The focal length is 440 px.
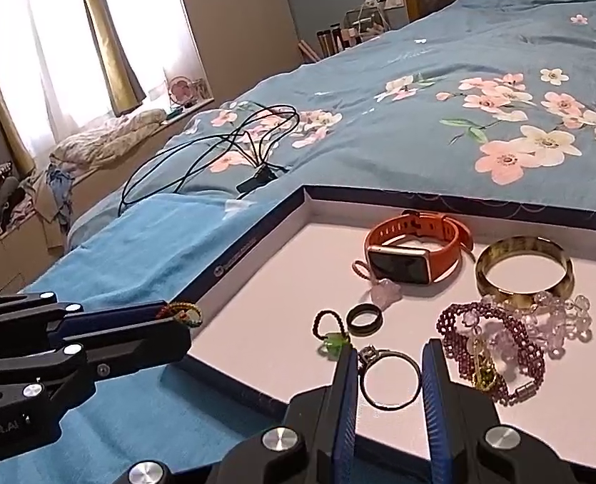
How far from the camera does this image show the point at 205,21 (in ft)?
7.66

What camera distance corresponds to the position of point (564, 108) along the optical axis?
61.1cm

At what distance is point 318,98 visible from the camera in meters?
1.11

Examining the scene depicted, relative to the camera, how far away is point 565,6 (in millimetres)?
1294

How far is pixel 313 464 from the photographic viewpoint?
0.07 metres

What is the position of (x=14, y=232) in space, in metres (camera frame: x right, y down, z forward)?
(-1.371, -0.051, 1.778)

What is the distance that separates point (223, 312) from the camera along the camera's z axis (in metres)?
0.32

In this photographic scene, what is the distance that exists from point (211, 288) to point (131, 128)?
84.98 inches

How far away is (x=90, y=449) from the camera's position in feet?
0.80

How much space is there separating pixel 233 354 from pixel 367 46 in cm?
148.9

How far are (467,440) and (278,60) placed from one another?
3.00 meters

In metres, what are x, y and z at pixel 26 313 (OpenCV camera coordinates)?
(-0.131, 0.032, 0.177)

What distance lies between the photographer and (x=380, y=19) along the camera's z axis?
2333 mm

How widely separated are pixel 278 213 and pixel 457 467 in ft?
1.00

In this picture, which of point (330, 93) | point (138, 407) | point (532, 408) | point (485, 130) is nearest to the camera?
point (532, 408)

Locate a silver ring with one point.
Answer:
(390, 380)

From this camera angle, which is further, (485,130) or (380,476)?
(485,130)

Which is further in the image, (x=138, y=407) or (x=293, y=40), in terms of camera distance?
(x=293, y=40)
